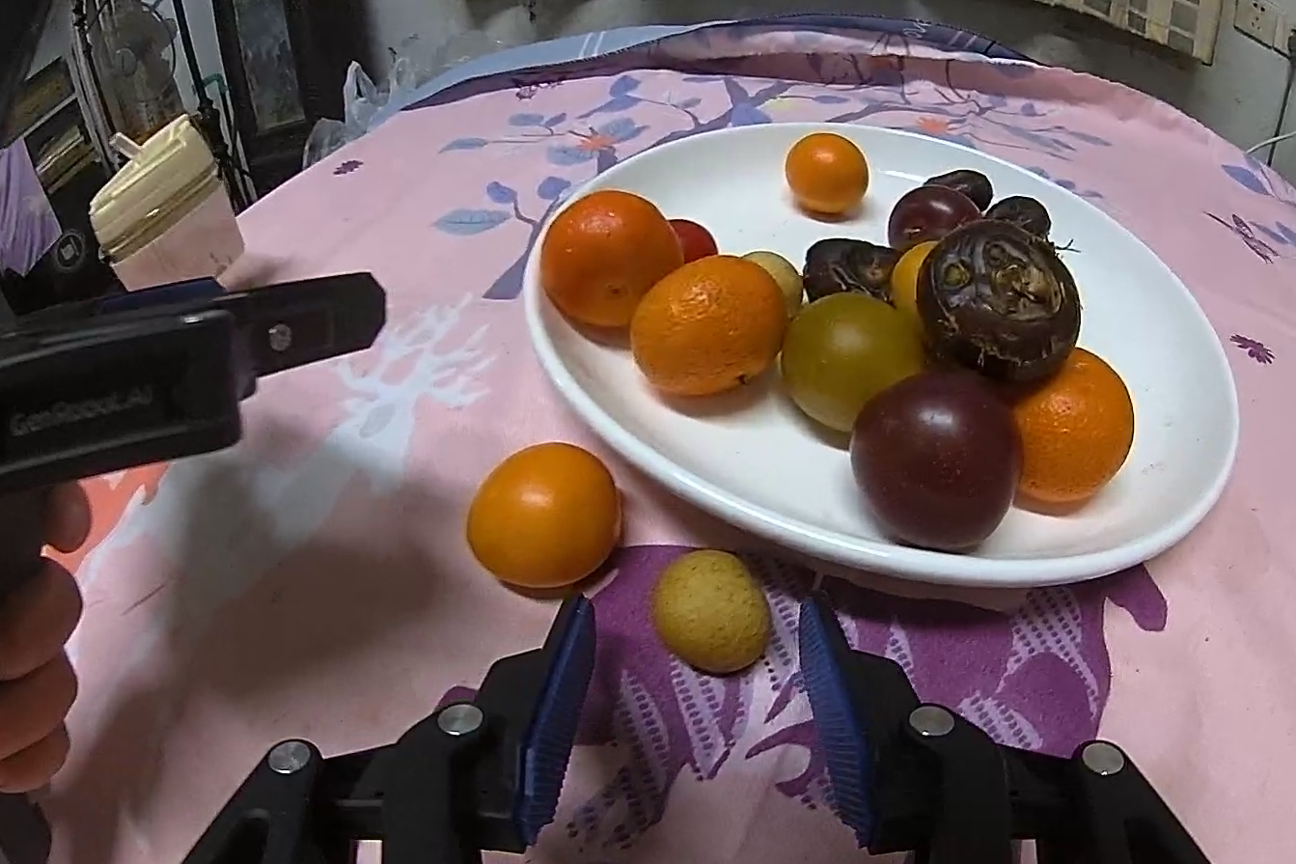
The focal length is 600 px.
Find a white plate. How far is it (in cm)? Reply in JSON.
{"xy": [745, 459], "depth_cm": 16.2}
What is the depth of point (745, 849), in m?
0.104
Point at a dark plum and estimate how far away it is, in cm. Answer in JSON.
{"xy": [933, 447], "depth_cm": 11.7}
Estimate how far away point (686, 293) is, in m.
0.150
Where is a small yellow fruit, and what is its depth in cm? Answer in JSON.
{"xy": [707, 603], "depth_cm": 12.0}
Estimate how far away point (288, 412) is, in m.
0.200
